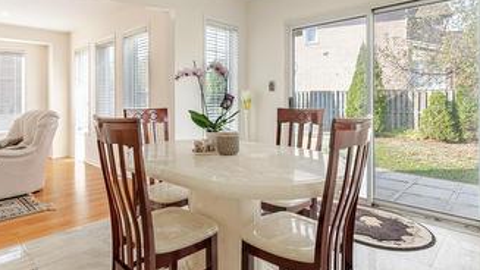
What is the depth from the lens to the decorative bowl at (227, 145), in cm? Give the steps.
Opposite edges: (227, 131), (227, 156)
Actual size across the view: about 15.7 cm
Size in the image = 156 - 131 = 25 px
Focal length: about 290 px
Depth = focal length * actual size / size in the image = 290 * 15.7 / 25 = 182.1 cm
